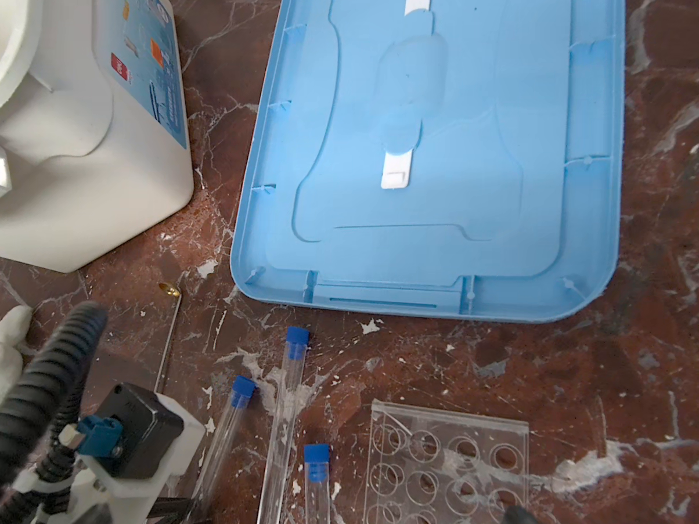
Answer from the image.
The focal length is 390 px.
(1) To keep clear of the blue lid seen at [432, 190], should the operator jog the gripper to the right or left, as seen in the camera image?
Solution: Left
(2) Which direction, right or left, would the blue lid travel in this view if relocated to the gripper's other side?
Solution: Left
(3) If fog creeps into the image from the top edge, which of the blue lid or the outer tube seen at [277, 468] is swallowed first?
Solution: The blue lid
